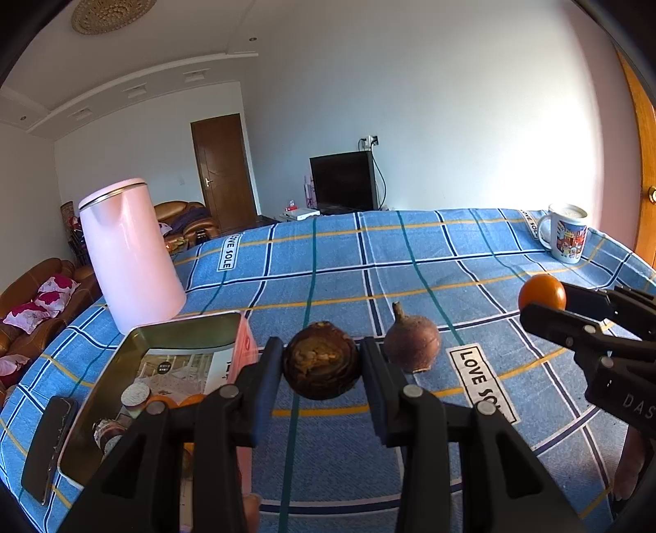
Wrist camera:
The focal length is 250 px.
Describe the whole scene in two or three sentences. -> A black gripper holds a dark, round, shrivelled item over a surface covered with a blue plaid cloth. On the cloth are a pink pitcher, a tray of assorted items, a dark phone-like object, an onion-like bulb, a small orange-red fruit and a mug. Behind it is a living room with pale walls, brown leather seating, a black screen and a brown door.
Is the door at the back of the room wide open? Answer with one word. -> No
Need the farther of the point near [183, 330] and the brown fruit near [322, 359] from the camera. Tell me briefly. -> the point near [183, 330]
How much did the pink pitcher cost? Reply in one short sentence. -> The photo doesn't show what the pitcher cost, so I can't tell.
